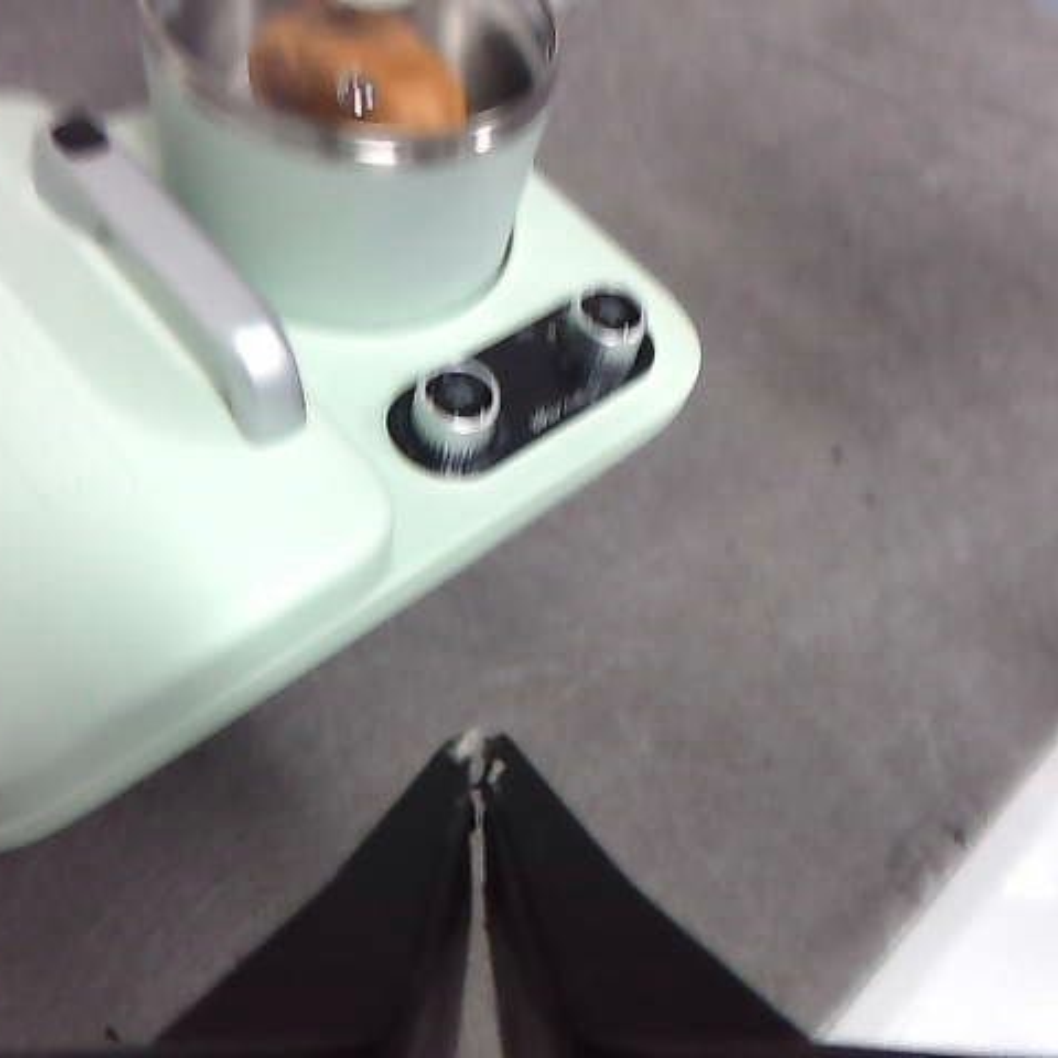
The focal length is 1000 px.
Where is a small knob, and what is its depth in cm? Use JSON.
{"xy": [457, 397], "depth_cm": 38.1}
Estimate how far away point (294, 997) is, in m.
0.072
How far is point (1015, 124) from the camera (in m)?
0.695
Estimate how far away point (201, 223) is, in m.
0.394
